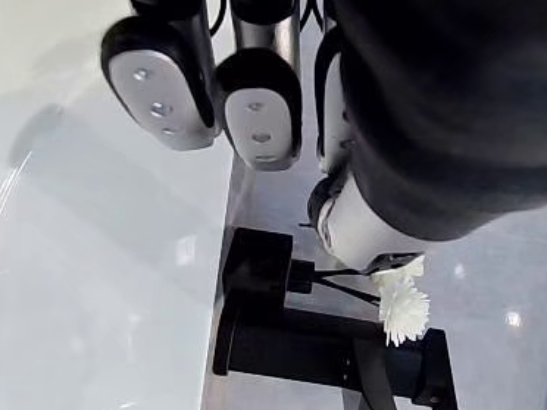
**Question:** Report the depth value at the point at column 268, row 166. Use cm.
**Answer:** 12.8 cm

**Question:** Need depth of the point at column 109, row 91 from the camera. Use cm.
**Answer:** 24.2 cm

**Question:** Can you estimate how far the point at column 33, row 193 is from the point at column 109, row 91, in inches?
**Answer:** 2.6 in

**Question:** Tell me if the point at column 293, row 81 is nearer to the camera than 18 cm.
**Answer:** Yes

